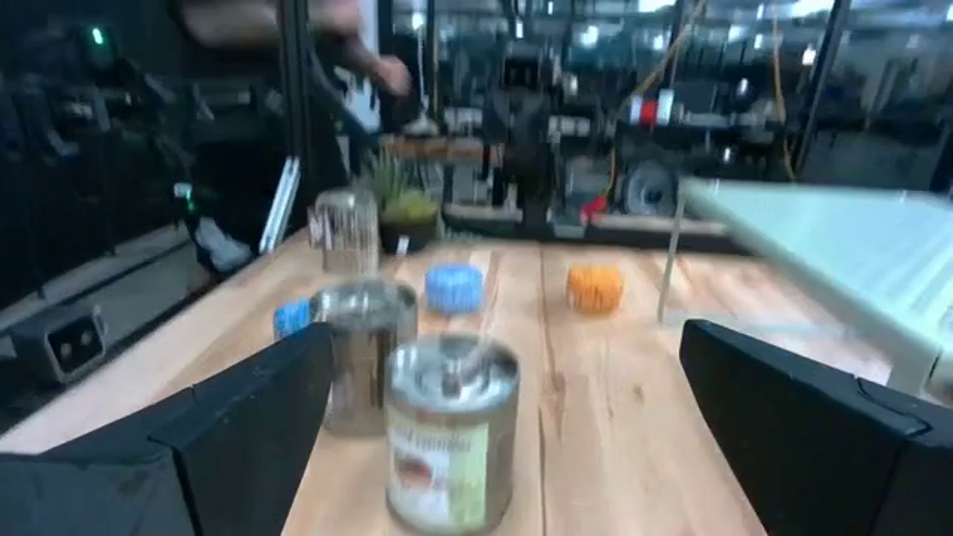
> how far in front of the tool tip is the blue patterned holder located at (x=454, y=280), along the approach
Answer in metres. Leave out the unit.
0.373
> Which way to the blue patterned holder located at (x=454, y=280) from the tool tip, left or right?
left
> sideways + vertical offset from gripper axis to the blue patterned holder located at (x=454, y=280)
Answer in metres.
left 0.032, down 0.136
